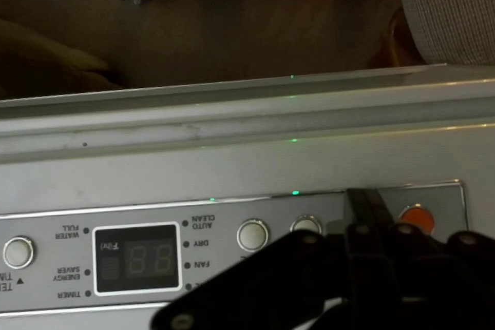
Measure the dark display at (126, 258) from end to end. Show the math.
True size ≈ 4.0 cm
Edge pixels: (95, 260), (177, 256)
Size in pixels = √((177 − 95)² + (260 − 256)²) = 82 px
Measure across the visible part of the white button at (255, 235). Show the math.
True size ≈ 1.5 cm
Edge pixels: (237, 235), (268, 235)
Size in pixels = 268 − 237 = 31 px
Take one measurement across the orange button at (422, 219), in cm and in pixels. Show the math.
True size ≈ 1.5 cm
Edge pixels: (406, 210), (434, 226)
Size in pixels = √((434 − 406)² + (226 − 210)²) = 32 px
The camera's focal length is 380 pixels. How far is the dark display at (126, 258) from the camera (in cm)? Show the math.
Distance = focal length × true size ÷ size in pixels = 380 × 4.0 ÷ 82 = 18.5 cm
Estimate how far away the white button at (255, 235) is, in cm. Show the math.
Distance = focal length × true size ÷ size in pixels = 380 × 1.5 ÷ 31 = 18.4 cm
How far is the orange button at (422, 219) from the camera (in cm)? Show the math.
Distance = focal length × true size ÷ size in pixels = 380 × 1.5 ÷ 32 = 17.8 cm
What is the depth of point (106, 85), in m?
0.914
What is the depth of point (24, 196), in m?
0.186
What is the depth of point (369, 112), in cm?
19.5
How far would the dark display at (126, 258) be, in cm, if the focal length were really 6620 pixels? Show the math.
Distance = focal length × true size ÷ size in pixels = 6620 × 4.0 ÷ 82 = 322.9 cm
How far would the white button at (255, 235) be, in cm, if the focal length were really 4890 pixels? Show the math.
Distance = focal length × true size ÷ size in pixels = 4890 × 1.5 ÷ 31 = 236.6 cm
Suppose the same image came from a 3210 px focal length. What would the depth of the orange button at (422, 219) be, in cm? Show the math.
Distance = focal length × true size ÷ size in pixels = 3210 × 1.5 ÷ 32 = 150.5 cm
